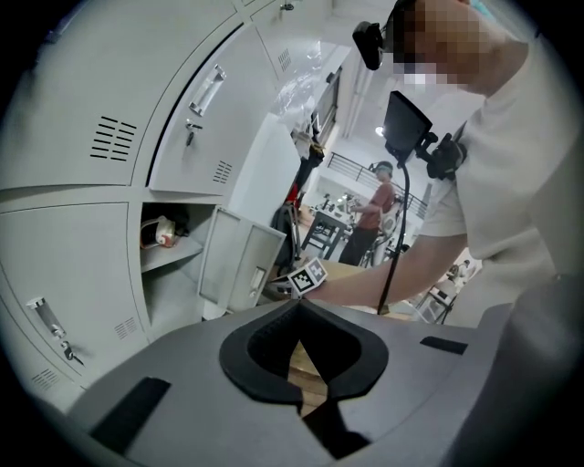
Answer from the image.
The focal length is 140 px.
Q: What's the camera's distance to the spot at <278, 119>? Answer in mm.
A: 416 mm
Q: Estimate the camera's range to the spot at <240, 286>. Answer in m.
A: 0.496 m
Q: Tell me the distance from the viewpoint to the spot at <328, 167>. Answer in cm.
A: 557.9 cm
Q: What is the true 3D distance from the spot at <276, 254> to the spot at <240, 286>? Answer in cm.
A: 20.4 cm
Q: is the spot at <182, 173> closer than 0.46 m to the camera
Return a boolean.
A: True
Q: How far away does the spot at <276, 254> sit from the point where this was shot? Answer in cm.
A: 47.0 cm
